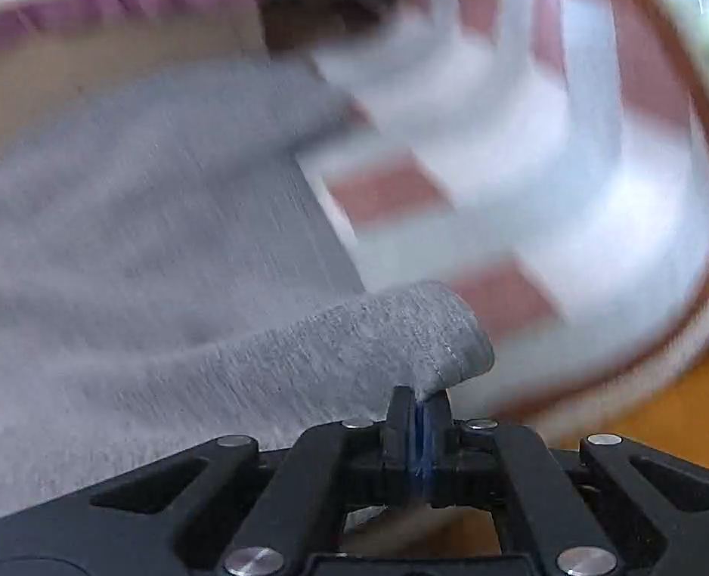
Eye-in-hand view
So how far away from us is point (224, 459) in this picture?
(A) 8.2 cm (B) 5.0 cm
A
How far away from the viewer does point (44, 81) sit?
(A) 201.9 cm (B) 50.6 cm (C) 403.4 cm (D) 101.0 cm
B
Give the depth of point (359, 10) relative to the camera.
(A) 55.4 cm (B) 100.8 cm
A
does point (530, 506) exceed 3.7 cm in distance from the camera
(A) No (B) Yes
B
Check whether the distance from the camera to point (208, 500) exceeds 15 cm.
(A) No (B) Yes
A
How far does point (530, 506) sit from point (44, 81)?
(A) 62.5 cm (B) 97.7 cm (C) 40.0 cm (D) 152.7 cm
A
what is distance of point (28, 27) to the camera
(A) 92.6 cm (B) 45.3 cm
B
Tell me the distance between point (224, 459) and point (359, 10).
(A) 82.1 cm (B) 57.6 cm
B
